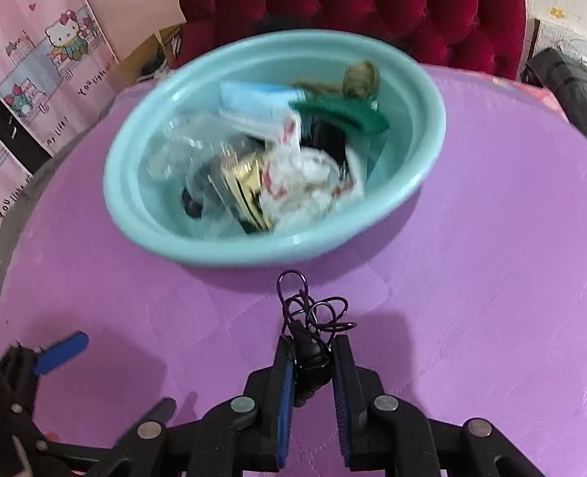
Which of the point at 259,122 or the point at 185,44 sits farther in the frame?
the point at 185,44

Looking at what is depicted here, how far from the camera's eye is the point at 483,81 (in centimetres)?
33.1

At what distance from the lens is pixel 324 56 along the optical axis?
0.914 ft

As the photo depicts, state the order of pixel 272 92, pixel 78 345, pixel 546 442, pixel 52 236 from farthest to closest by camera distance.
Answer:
pixel 52 236
pixel 272 92
pixel 78 345
pixel 546 442

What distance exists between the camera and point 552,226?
8.17 inches

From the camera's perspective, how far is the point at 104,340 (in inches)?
9.55

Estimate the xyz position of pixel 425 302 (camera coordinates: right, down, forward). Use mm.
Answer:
(97, 46, 207)

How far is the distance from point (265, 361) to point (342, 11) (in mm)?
1060

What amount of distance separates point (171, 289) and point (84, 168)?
0.286 m

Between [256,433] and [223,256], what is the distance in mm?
96

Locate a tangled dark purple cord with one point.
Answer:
(314, 314)

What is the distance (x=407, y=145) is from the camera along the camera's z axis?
0.695 feet

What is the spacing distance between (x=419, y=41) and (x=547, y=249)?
0.939 m

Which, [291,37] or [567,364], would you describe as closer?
[567,364]

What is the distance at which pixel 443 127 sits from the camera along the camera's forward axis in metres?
0.171

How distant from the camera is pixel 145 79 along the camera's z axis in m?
1.014

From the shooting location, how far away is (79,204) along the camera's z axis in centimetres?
34.1

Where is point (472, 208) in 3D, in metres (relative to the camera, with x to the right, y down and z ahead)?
(0.157, -0.030, 0.237)
